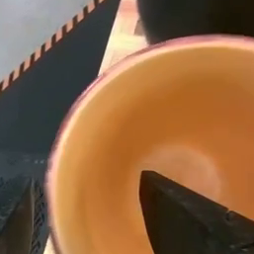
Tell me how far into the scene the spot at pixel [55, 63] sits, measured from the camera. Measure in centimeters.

Estimated at 112.1 centimeters.

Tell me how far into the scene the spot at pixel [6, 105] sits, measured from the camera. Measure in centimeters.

Estimated at 110.9 centimeters.

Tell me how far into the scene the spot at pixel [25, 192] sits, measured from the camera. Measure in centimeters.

Estimated at 8.4 centimeters.

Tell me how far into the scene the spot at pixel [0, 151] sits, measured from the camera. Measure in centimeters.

Estimated at 66.0 centimeters.

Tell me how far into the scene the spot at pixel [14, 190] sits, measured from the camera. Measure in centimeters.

Estimated at 8.4 centimeters.

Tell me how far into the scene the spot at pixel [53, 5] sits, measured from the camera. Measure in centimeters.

Estimated at 125.3 centimeters.

